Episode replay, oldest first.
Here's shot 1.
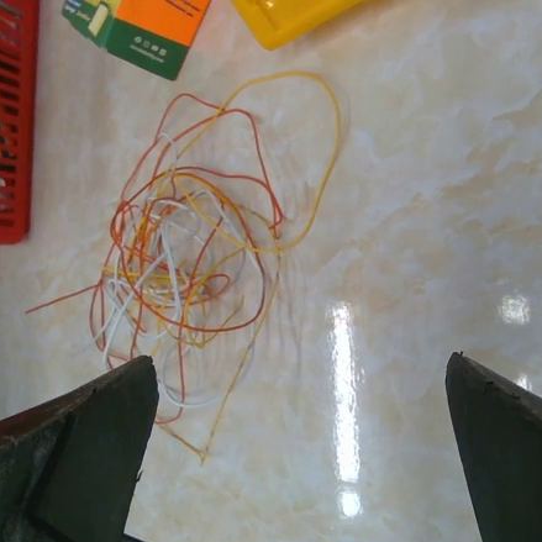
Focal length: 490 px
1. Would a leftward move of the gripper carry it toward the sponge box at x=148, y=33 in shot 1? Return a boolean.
true
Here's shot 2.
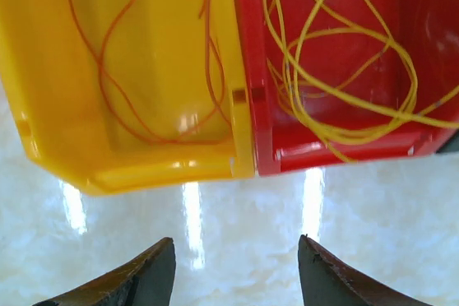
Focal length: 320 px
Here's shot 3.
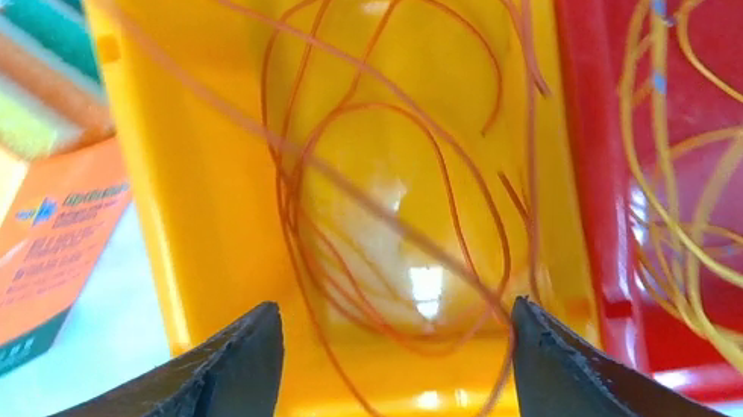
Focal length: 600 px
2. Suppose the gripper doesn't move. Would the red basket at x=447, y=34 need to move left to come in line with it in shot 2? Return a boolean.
true
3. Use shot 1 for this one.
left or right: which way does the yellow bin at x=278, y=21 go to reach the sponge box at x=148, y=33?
left
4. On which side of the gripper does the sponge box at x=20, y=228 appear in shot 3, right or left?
left
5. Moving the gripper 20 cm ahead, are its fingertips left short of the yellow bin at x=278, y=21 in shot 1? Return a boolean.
true
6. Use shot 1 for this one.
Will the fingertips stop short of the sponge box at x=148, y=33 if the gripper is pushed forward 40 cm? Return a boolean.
false
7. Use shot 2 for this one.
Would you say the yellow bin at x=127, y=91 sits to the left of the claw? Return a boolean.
true
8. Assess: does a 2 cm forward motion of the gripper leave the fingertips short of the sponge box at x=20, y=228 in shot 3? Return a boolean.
true
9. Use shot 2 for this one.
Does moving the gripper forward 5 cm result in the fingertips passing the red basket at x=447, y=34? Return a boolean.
false
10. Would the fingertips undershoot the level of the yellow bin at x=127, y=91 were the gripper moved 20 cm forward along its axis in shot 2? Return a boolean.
false
